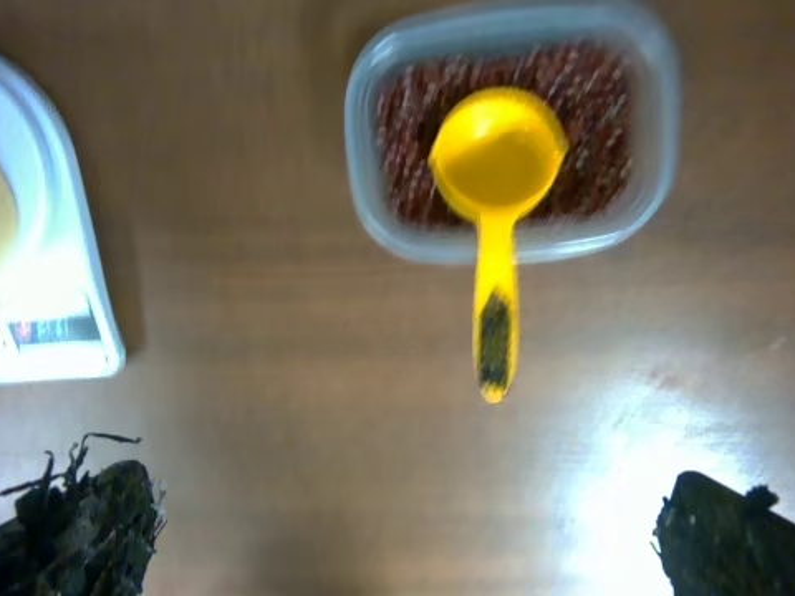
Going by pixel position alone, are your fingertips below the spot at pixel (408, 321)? Yes.
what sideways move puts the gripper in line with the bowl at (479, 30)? Right by 3.0 centimetres.
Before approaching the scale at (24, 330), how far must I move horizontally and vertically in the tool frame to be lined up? Left by 27.7 centimetres / down by 10.5 centimetres.
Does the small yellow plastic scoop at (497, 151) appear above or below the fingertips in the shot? Above.
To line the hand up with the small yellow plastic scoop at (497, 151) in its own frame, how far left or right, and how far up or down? Right by 4.3 centimetres / up by 2.3 centimetres.
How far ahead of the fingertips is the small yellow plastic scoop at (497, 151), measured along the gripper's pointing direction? 22.5 centimetres.
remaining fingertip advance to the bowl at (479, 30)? 21.8 centimetres.
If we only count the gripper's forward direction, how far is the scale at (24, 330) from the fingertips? 25.8 centimetres.
